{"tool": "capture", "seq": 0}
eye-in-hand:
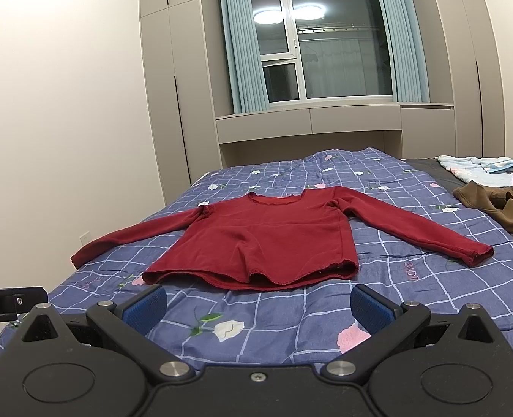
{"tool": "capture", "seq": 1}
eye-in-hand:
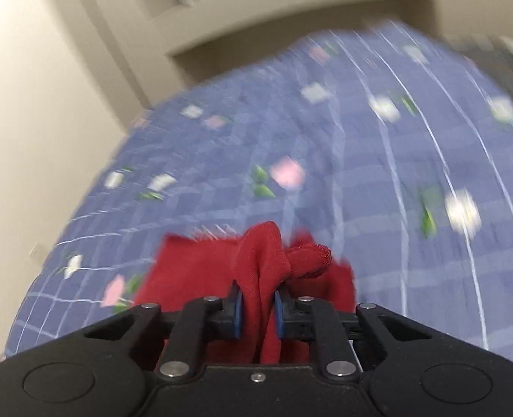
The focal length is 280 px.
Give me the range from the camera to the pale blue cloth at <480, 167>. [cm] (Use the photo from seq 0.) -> 104 centimeters
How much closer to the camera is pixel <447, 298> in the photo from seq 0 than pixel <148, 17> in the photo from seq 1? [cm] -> 86 centimeters
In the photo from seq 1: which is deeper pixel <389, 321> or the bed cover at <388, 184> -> The bed cover at <388, 184>
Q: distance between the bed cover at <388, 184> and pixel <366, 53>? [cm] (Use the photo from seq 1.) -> 46 centimeters
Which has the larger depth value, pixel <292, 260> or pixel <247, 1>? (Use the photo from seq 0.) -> Pixel <247, 1>
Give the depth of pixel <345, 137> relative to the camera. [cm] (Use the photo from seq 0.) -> 208 centimeters
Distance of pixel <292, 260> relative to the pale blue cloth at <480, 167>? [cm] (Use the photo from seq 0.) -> 119 centimeters
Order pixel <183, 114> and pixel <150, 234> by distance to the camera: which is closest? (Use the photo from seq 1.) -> Pixel <150, 234>
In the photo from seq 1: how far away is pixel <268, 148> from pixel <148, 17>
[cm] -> 128 centimeters
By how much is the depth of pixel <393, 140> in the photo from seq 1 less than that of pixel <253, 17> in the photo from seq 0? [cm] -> 185 centimeters
